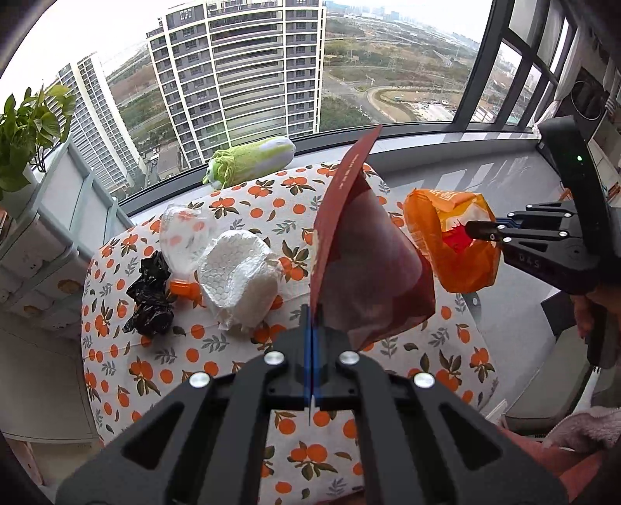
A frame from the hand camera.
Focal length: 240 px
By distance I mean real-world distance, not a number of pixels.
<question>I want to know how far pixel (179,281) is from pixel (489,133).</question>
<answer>About 250.8cm.</answer>
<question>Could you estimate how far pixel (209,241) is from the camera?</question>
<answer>About 35.2cm.</answer>
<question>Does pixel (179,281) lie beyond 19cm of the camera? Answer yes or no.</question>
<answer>Yes.</answer>
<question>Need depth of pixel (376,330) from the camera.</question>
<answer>About 15.0cm.</answer>
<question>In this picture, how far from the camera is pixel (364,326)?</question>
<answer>About 14.6cm.</answer>
